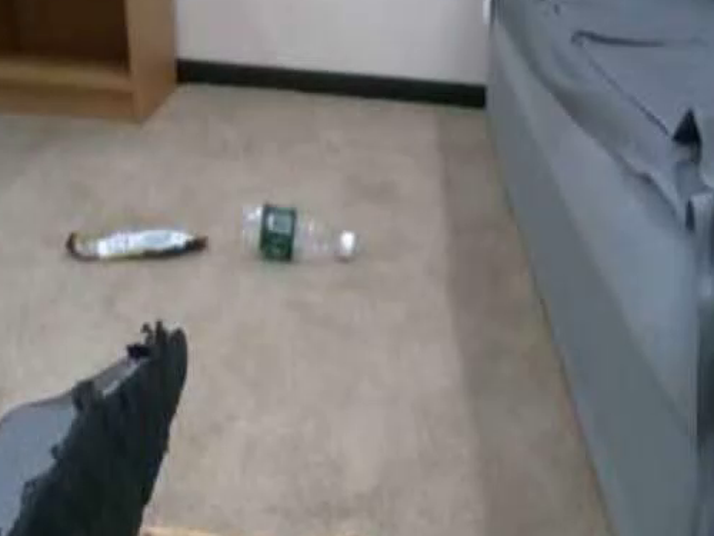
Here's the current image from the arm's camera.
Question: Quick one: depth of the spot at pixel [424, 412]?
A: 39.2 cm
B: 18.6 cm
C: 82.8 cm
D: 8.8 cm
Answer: C

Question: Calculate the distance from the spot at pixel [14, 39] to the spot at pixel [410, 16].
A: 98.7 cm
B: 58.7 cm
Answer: A

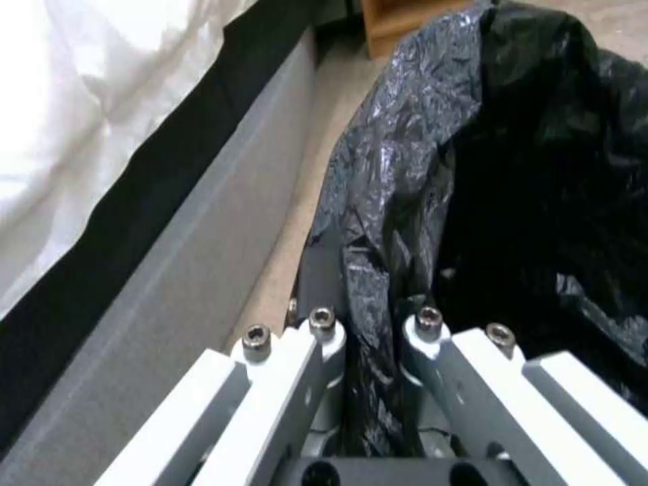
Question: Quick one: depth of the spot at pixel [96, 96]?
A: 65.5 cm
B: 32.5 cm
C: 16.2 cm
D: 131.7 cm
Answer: B

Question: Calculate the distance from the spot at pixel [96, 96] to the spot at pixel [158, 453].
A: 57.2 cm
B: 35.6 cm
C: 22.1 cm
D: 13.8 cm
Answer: B

